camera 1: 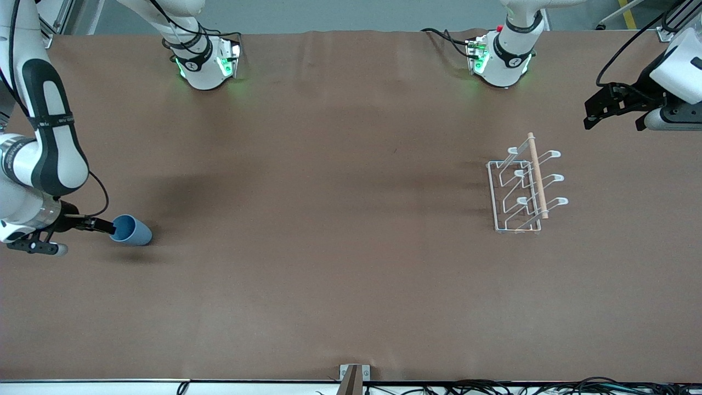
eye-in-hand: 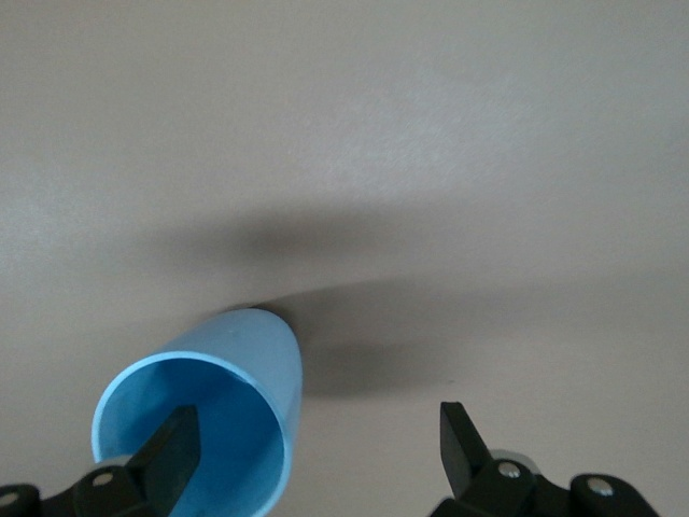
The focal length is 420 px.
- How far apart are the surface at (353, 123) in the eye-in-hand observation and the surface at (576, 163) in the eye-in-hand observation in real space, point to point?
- I get 5.1 inches.
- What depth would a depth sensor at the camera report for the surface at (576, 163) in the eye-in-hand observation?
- I'd estimate 9.3 inches.
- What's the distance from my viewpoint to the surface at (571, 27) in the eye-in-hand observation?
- Around 8.8 inches.
